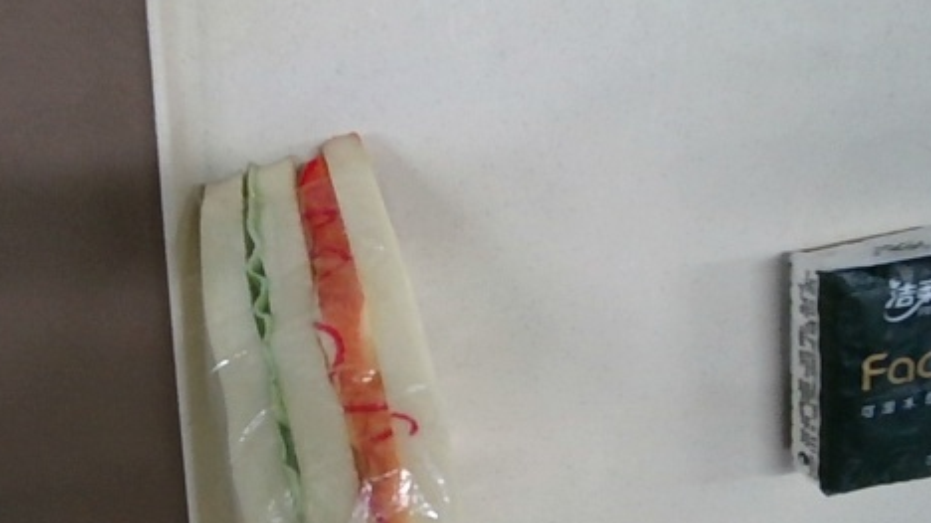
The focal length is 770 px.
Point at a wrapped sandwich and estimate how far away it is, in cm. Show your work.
Location: (325, 432)
Opposite edges: (236, 492), (448, 451)
Size in pixels = sqrt((448 - 236)^2 + (492 - 451)^2) = 216 px
Real size: about 4.6 cm
Depth = focal length * real size / size in pixels = 770 * 4.6 / 216 = 16.4 cm
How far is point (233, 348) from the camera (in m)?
0.179
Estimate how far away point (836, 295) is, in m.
0.232
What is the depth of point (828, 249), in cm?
24.4
